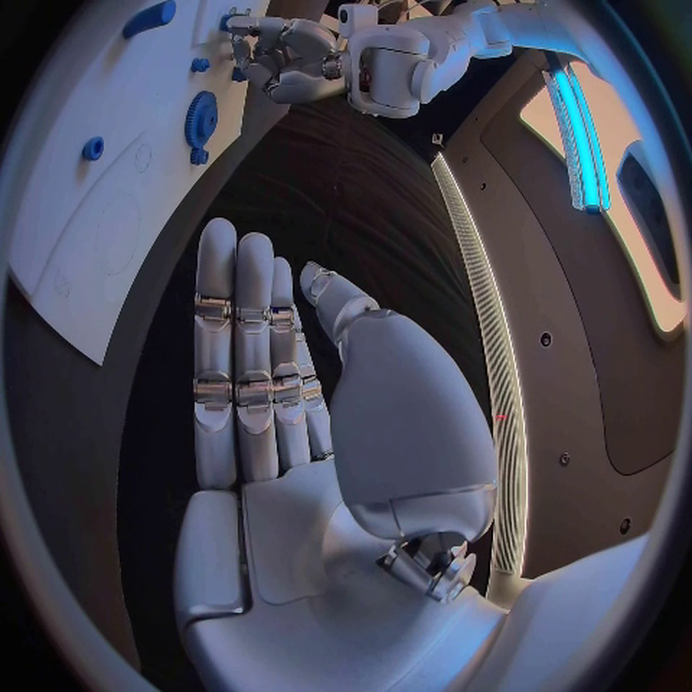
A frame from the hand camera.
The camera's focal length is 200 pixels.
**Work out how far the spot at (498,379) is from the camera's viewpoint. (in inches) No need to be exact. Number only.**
45

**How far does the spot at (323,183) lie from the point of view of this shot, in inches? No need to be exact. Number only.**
39

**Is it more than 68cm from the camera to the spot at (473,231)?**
yes

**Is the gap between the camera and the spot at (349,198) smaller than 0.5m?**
no

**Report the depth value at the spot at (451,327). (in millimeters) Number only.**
1202

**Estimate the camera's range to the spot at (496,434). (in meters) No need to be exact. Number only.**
1.05

